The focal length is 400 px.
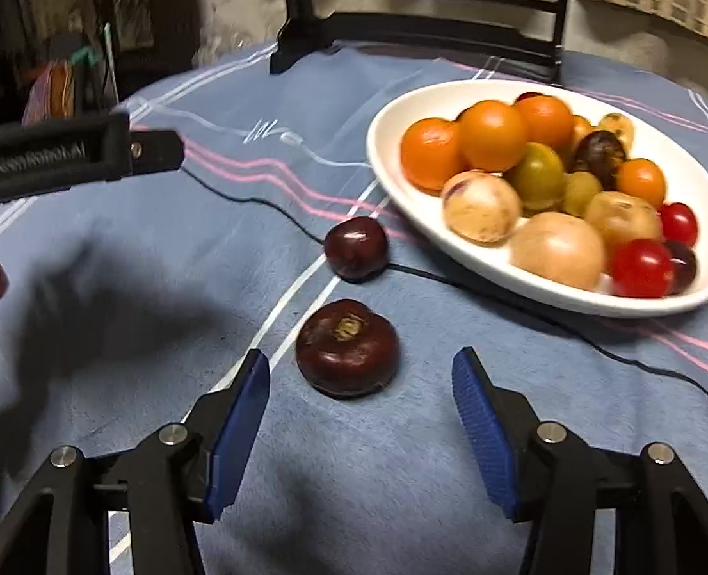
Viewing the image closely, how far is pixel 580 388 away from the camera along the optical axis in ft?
0.468

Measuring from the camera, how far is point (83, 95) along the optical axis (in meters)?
1.404

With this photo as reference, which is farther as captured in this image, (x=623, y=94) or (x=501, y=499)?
(x=623, y=94)

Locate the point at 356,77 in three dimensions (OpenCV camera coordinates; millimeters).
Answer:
(2, -219, 372)

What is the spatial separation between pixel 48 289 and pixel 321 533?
0.218 meters

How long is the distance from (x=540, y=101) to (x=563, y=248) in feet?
0.369

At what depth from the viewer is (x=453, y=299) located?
181 millimetres

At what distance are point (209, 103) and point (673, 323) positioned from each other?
1.450 feet

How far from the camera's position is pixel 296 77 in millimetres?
400

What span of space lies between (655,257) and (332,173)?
0.202 metres

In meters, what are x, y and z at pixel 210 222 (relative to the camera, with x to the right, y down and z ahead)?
(-0.090, -0.040, 0.233)

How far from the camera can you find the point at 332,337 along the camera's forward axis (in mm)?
151

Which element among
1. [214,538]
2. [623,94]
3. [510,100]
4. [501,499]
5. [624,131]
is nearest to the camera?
[501,499]

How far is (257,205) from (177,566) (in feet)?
0.699

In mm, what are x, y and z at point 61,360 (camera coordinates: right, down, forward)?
(-154, 42, 164)

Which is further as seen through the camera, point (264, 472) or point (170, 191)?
point (170, 191)

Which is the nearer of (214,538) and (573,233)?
(214,538)

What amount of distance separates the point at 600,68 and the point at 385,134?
42.1cm

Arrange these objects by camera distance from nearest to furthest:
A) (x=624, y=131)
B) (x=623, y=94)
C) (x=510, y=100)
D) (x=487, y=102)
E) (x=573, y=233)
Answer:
(x=573, y=233), (x=487, y=102), (x=624, y=131), (x=510, y=100), (x=623, y=94)

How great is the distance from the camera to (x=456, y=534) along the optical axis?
11.3cm

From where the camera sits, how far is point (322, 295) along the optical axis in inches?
7.54

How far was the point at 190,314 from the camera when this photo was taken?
0.607 feet

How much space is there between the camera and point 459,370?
0.114 meters
